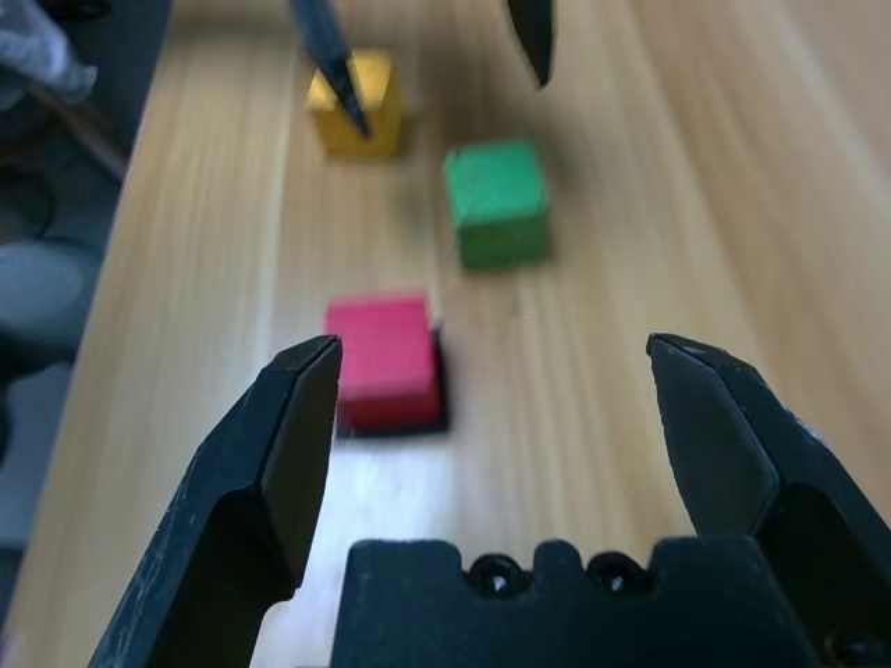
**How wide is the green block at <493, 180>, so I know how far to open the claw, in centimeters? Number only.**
4.0

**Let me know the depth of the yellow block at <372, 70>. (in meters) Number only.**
0.274

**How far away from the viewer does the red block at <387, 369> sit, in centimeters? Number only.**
19.4

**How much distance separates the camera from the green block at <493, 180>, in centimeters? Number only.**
23.6

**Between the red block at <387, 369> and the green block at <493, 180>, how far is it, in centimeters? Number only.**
9.8

